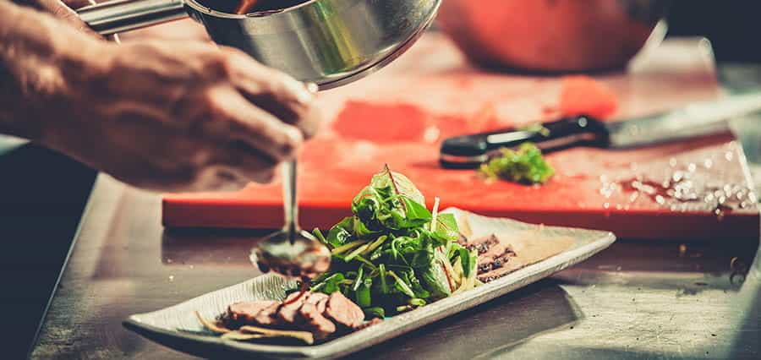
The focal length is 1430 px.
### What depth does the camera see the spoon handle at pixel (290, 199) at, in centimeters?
101.4 centimetres

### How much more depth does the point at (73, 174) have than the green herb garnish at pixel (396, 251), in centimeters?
36.8 centimetres

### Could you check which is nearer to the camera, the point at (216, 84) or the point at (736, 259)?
the point at (216, 84)

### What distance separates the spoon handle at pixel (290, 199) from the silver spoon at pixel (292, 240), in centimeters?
4.2 centimetres

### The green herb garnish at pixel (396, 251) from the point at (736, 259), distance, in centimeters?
37.4 centimetres

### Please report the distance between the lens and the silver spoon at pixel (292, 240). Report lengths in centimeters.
104.3 centimetres

